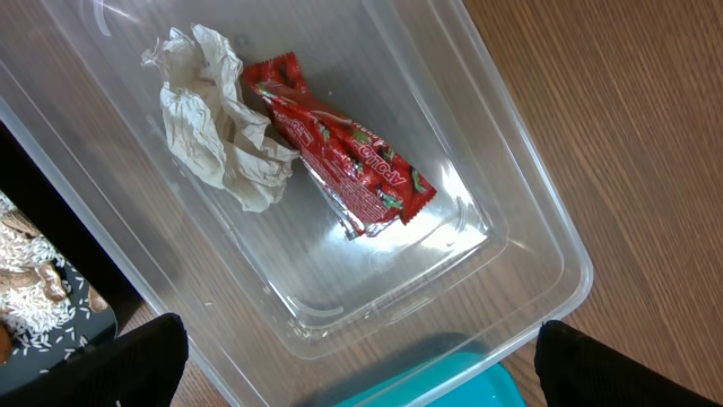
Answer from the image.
The straight-line distance between the gripper tips and the red wrapper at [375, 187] is 13.7 centimetres.
